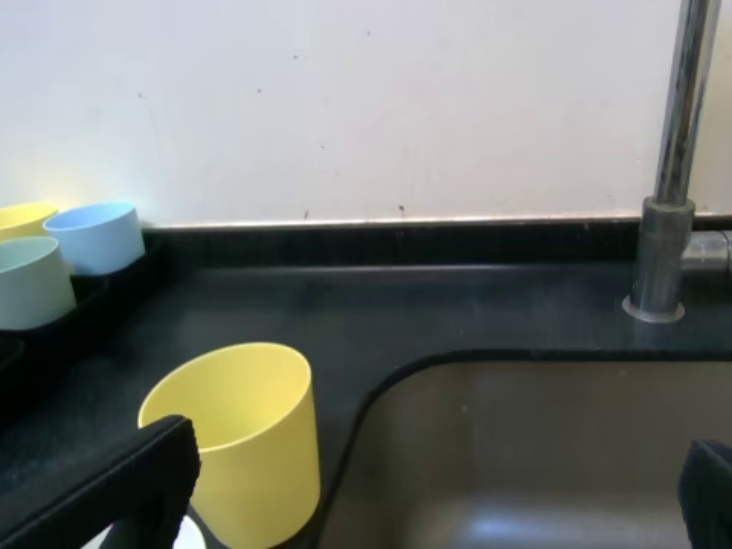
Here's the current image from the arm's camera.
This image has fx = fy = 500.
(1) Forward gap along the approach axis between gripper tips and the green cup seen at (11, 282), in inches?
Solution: 9.9 in.
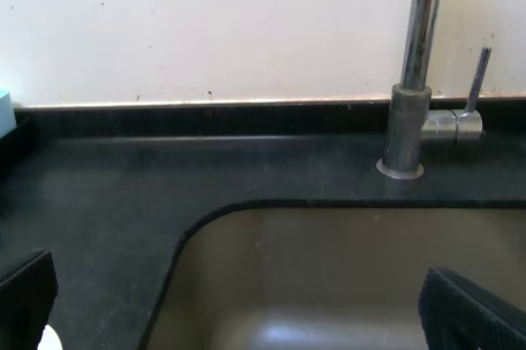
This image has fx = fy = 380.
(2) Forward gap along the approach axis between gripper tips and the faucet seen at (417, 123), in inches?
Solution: 10.8 in.
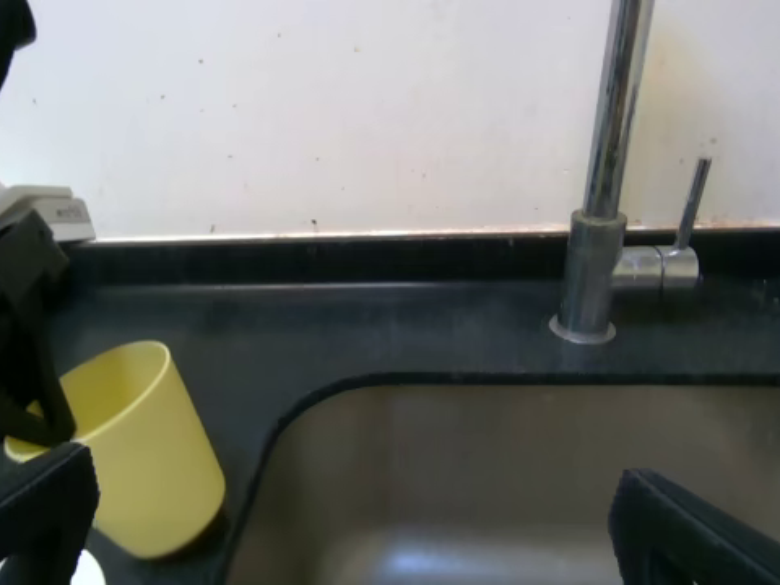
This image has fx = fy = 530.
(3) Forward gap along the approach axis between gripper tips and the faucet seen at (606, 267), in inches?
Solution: 10.8 in.
